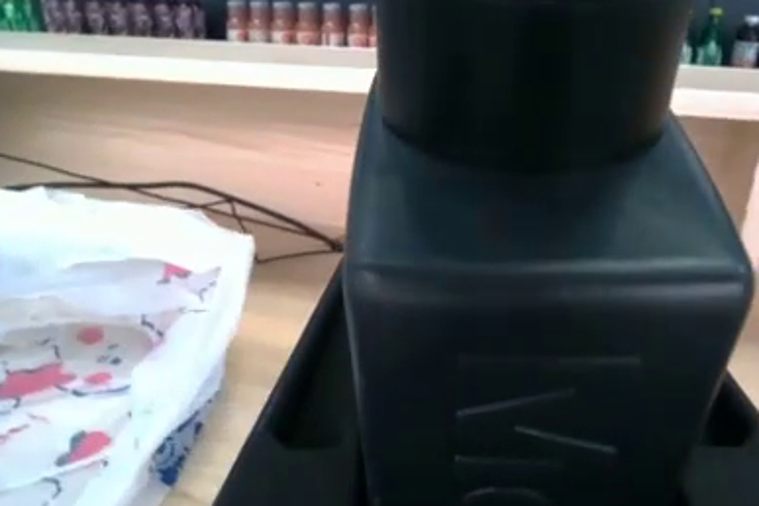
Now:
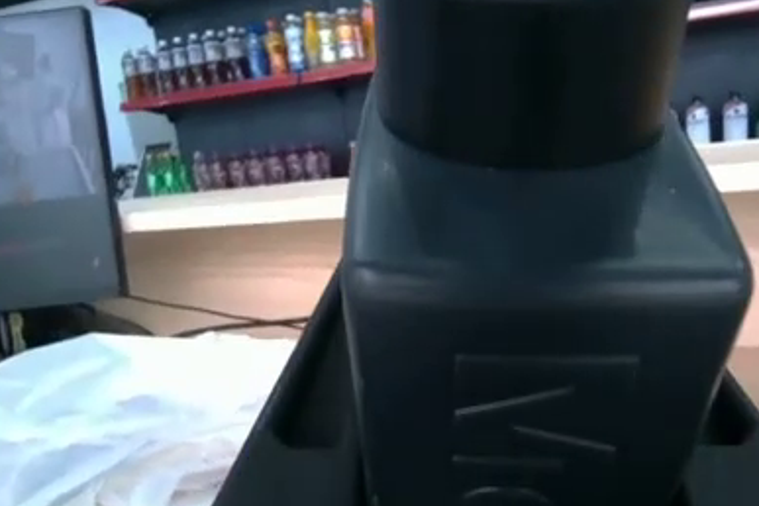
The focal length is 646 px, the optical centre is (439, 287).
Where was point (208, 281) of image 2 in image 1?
[49, 134]
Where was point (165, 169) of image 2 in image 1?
out of view
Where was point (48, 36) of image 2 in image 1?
out of view
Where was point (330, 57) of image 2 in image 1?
out of view
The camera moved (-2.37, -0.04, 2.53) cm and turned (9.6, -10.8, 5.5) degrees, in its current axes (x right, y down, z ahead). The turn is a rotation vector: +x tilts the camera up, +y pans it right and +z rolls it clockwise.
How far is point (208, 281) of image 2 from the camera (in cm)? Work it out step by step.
Same point in image 1: (49, 134)
Lens distortion: small
Without the rotation = (49, 134) rotated by (-9.6, 10.8, -5.5) degrees = (199, 282)
Shift in x = 199 - 208 = -9 px, too small to triangulate
Estimated depth ≈ 72.8 cm
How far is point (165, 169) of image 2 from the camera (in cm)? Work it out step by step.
Same point in image 1: out of view, so can't triangulate
Estimated depth ≈ 198.4 cm
